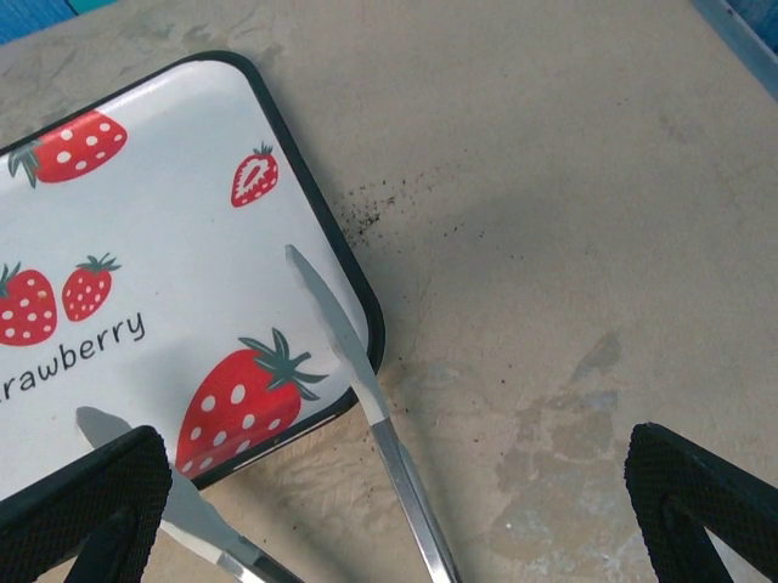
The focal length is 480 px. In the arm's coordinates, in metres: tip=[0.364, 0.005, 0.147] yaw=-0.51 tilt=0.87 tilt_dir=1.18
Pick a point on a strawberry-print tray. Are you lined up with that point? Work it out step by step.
Strawberry-print tray: at (154, 310)
Spot straight below the gripper: (440, 465)
Error right in the picture ≈ -0.160 m
Error up in the picture ≈ 0.083 m
Picture right, in the arm's axes = (cos(yaw), sin(yaw)) = (cos(-0.51), sin(-0.51)) = (0.873, -0.488)
Picture up, in the arm's axes = (-sin(yaw), cos(yaw)) = (0.488, 0.873)
Move = error right × picture right + error up × picture up = -0.160 × (0.873, -0.488) + 0.083 × (0.488, 0.873) = (-0.099, 0.151) m
Goal = tip + move = (0.364, 0.005) + (-0.099, 0.151) = (0.265, 0.156) m
Distance to move = √((-0.099)² + 0.151²) = 0.181 m
Lined up (within 0.02 m)? 0.181 ≥ 0.02, so no
